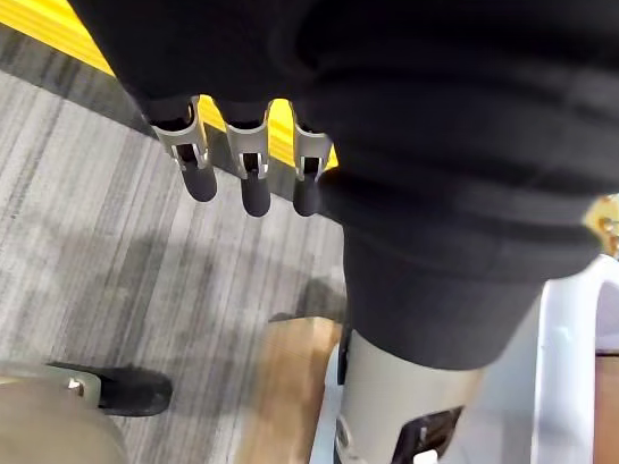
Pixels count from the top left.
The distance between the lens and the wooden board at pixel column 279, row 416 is 57.3 centimetres.
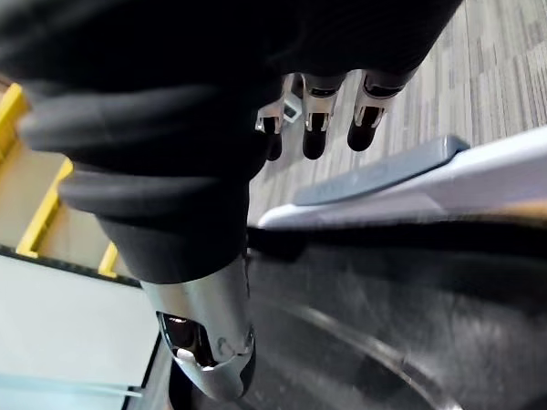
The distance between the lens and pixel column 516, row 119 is 61.5 centimetres.
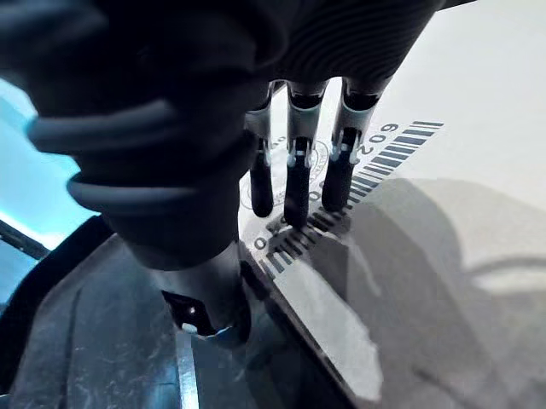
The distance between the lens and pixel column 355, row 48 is 6.5 centimetres.
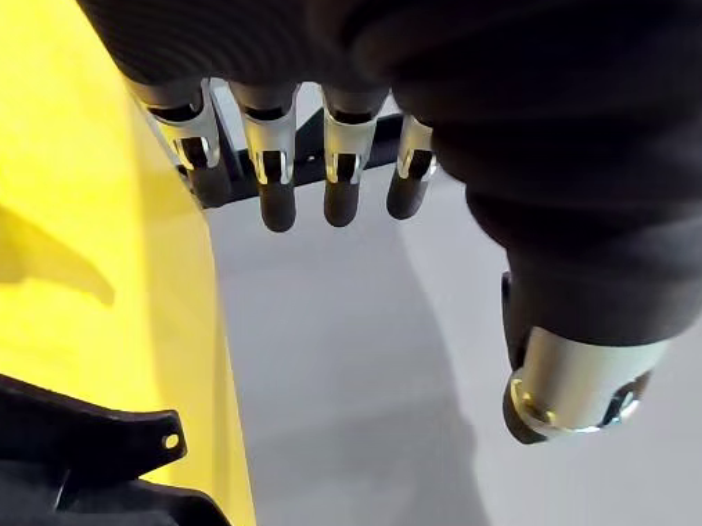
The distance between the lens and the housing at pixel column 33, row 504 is 9.1 centimetres.
